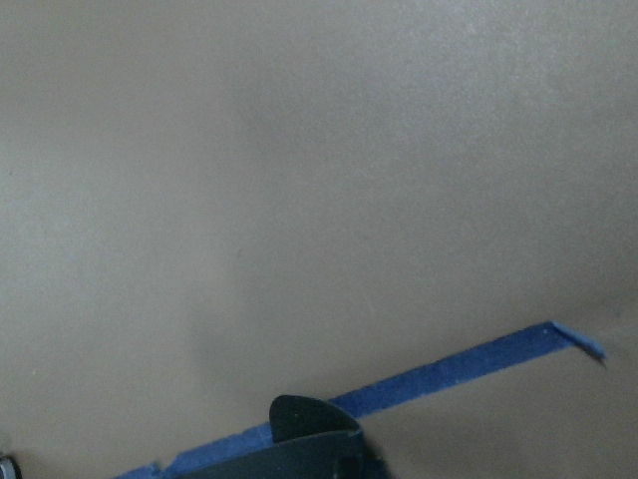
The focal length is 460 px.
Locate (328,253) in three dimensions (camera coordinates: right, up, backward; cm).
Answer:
(0.3, -0.7, -19.0)

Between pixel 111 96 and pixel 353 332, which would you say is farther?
pixel 111 96

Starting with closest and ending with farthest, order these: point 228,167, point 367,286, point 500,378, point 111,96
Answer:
point 500,378
point 367,286
point 228,167
point 111,96

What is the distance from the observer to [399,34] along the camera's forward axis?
0.610ft

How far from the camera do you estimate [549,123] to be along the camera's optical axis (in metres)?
0.160

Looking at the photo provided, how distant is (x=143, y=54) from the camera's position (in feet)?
0.798

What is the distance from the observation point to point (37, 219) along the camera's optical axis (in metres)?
0.266

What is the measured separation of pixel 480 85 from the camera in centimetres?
17.1

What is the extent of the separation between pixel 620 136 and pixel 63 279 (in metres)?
0.266

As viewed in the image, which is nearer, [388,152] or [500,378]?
[500,378]

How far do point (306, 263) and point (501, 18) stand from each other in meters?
0.120

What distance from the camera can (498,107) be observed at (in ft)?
0.551

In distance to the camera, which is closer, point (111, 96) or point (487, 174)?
point (487, 174)

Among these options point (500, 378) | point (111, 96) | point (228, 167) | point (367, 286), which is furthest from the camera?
point (111, 96)

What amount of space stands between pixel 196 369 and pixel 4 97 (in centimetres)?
22.0

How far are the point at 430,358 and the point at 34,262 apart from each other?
22.6 centimetres

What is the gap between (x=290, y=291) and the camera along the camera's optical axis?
0.641 feet

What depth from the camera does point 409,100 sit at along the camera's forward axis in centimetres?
18.2

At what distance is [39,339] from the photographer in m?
0.256

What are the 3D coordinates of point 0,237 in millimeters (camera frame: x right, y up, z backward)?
(-193, 1, -278)

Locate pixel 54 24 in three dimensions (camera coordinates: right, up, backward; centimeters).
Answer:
(-16.0, 12.8, -27.6)

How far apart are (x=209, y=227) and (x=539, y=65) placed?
0.151 metres
